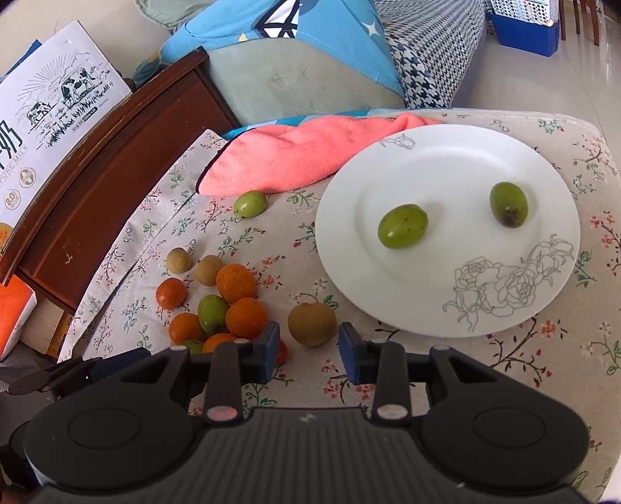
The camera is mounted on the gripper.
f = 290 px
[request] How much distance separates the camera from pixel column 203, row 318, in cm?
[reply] Estimated at 20.8 centimetres.
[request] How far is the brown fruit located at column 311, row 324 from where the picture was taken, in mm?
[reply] The camera is 170 millimetres from the brown fruit located at column 311, row 324.
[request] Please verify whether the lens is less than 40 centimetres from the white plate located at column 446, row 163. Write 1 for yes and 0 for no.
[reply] 1
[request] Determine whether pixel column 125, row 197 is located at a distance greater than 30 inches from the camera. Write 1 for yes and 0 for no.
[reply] 0
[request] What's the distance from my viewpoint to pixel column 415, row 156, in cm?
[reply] Pixel column 415, row 156 sits about 23.6 centimetres away.
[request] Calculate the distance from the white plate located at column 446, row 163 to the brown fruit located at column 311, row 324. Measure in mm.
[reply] Around 178 millimetres.
